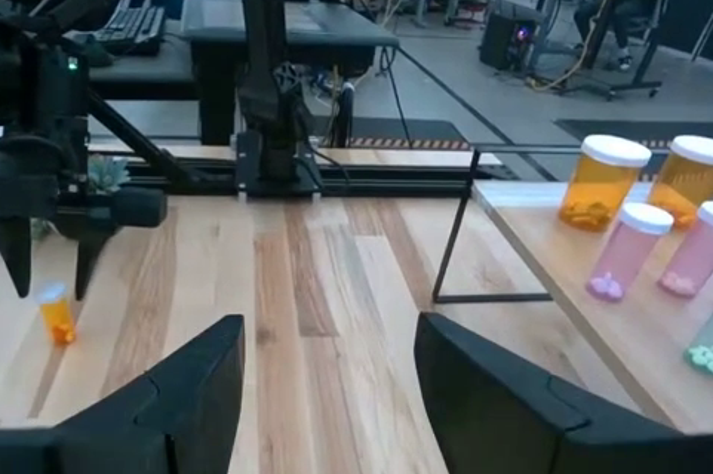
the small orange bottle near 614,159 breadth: 0.04 metres.
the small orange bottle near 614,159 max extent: 0.07 metres.
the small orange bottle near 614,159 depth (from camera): 0.35 metres.
